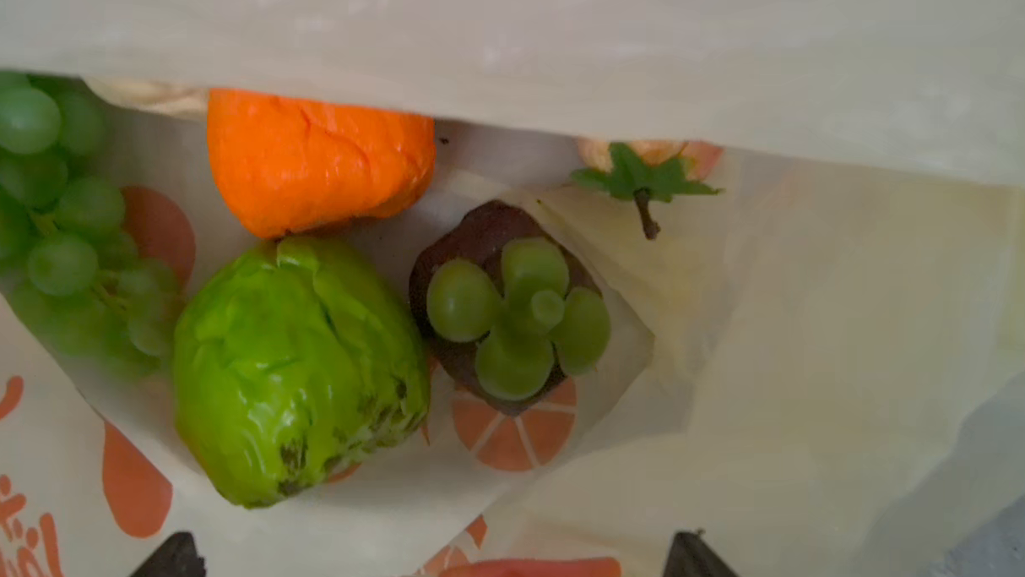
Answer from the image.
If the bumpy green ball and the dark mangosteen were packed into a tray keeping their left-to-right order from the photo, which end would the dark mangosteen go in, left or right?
right
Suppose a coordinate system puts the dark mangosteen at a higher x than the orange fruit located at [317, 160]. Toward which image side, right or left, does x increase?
right
